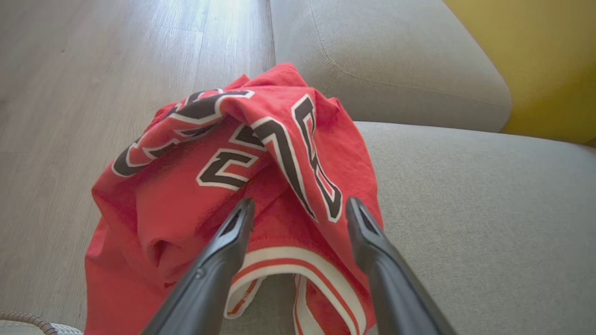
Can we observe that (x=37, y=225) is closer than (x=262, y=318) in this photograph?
No

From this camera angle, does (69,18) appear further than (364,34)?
Yes

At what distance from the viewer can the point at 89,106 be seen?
0.66 m

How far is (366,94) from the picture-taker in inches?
18.11

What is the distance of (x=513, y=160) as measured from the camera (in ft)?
1.25

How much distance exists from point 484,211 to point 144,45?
1100mm

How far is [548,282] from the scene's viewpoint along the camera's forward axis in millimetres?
269

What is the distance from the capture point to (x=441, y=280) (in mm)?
236

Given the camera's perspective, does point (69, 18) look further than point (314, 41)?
Yes

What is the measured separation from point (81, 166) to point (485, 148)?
88.4cm

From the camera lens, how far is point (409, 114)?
0.51 m

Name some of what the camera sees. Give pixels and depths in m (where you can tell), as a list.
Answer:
- seat [465, 209]: 0.295 m
- lettered jersey [209, 186]

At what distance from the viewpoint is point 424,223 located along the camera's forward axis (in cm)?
26.8

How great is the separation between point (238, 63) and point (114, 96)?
17.00 inches

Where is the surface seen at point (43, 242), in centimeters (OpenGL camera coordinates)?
(-54.4, -16.2, -47.3)

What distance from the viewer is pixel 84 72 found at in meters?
0.72

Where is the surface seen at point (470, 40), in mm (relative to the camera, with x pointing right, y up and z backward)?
(495, 362, -643)

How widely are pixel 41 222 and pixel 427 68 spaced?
91.9 cm
